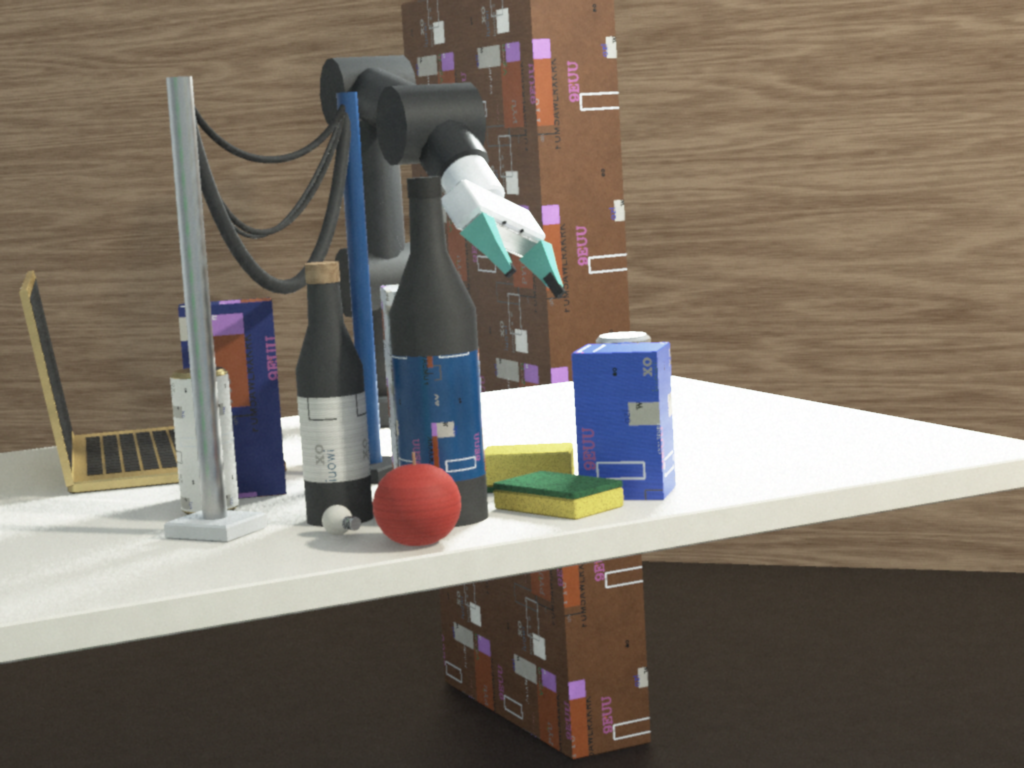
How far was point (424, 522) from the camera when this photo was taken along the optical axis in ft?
4.913

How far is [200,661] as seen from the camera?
4.532 meters

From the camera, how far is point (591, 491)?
160.2cm

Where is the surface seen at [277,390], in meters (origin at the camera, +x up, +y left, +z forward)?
(-0.006, 0.226, 1.772)

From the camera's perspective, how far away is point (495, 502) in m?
1.656

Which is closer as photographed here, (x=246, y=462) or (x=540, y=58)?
(x=246, y=462)

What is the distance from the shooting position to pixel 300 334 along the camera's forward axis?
5587 mm

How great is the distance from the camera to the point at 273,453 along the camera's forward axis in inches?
70.05

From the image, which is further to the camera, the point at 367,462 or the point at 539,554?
the point at 367,462

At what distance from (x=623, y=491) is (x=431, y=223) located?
0.988ft

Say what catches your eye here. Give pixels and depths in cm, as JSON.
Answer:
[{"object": "box", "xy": [625, 417], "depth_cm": 165.2}]

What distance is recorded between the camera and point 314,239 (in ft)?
18.120

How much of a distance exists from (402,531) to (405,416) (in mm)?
128

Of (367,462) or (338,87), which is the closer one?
(367,462)

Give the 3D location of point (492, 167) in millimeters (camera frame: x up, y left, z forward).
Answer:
(434, 39, 3695)

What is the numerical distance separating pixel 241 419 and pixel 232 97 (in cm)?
392.8

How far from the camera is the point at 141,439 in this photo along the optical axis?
2100 mm

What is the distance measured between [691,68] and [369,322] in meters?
3.370
